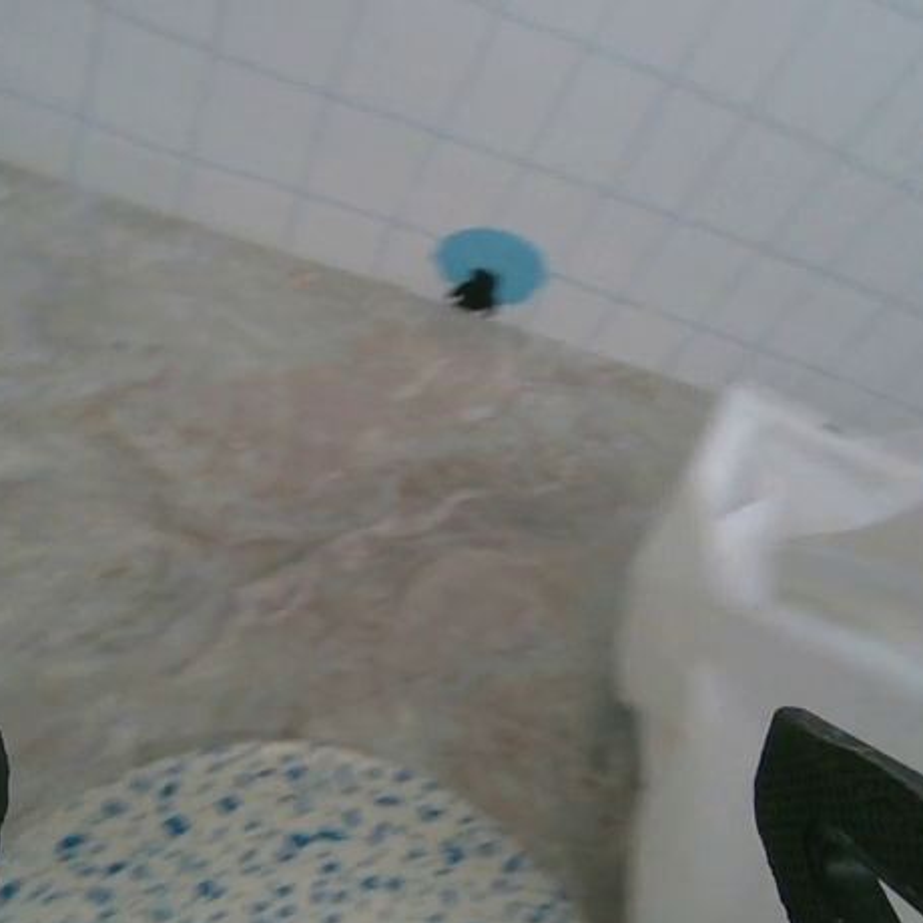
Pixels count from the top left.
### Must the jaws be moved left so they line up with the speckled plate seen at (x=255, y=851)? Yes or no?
Yes.

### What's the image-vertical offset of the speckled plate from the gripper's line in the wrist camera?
Down by 167 mm.

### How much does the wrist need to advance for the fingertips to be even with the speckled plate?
About 114 mm.

